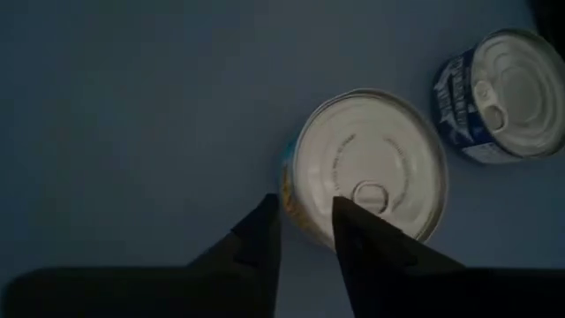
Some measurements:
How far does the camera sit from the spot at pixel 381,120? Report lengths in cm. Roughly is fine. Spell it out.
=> fifteen centimetres
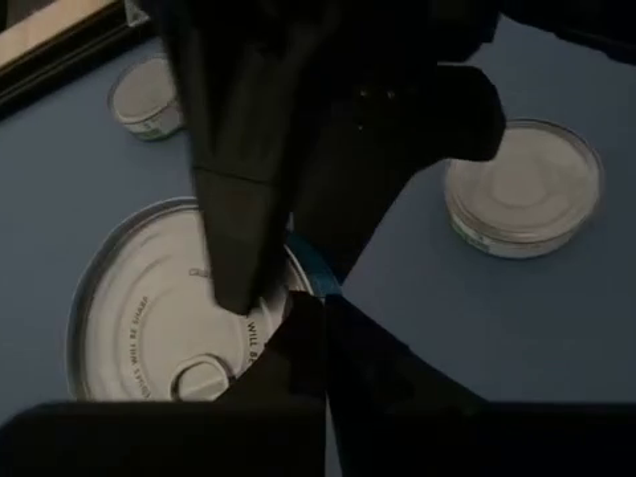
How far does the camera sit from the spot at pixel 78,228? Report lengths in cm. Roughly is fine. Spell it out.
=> thirty-nine centimetres
